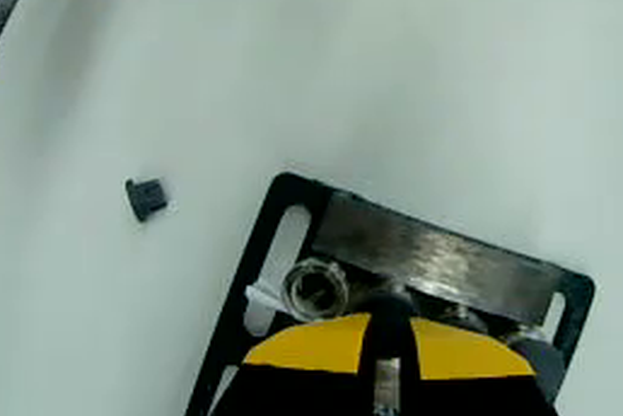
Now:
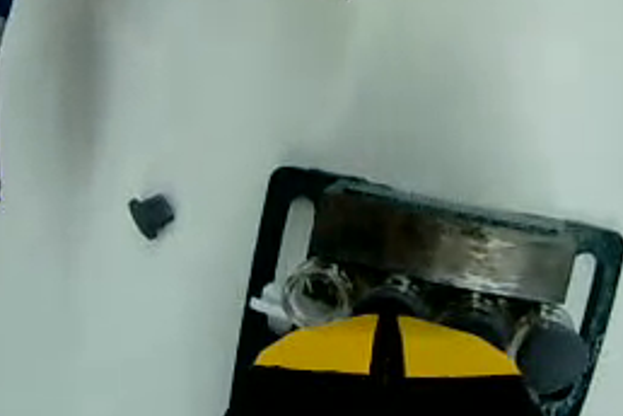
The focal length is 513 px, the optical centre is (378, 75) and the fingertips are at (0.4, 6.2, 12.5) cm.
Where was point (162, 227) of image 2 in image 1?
[154, 213]
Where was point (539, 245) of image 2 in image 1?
[525, 270]
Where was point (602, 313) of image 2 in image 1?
[567, 348]
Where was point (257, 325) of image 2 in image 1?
[233, 325]
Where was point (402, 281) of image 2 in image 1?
[397, 287]
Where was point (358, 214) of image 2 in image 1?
[358, 218]
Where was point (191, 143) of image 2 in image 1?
[187, 132]
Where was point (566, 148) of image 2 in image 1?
[551, 188]
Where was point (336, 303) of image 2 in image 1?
[333, 301]
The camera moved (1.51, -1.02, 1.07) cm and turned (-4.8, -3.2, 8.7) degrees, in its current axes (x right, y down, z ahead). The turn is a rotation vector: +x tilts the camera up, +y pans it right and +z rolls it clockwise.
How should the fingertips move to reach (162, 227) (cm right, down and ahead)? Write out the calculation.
In image 1: (154, 213)
Lens distortion: large, but it mostly cancels out here
With the camera's turn undone = (154, 213) rotated by (4.8, 3.2, -8.7) degrees = (211, 194)
Disparity in x = 211 − 162 = 49 px
Pixels from centre = 211 − 378 = -167 px
Depth = (focal length × move right − pixels from centre × move ahead) ÷ disparity = (513 × 1.51 − (-167) × 1.07) ÷ 49 = (774.63 − (-178.69)) ÷ 49 = 953.32 ÷ 49 = 19.5 cm
Right of the camera ≈ -9.1 cm
Down from the camera ≈ 6.4 cm
From the fingertips = (right, down, depth) − fingertips = (-9.1, 6.4, 19.5) − (0.4, 6.2, 12.5) = (-9.5, 0.2, 7.0) cm
Between the fingers? no
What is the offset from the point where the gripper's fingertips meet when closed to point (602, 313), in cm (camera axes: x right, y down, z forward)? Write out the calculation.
In image 1: (567, 348)
Lens distortion: large, but it mostly cancels out here
With the camera's turn undone = (567, 348) rotated by (4.8, 3.2, -8.7) degrees = (628, 268)
Disparity in y = 268 − 313 = -45 px
Pixels from centre = 268 − 75 = 193 px
Depth = (focal length × move down − pixels from centre × move ahead) ÷ disparity = (513 × (-1.02) − 193 × 1.07) ÷ (-45) = (-523.26 − 206.51) ÷ (-45) = -729.77 ÷ (-45) = 16.2 cm
Right of the camera ≈ 8.2 cm
Down from the camera ≈ 8.8 cm
From the fingertips = (right, down, depth) − fingertips = (8.2, 8.8, 16.2) − (0.4, 6.2, 12.5) = (7.8, 2.6, 3.7) cm
Between the fingers? no
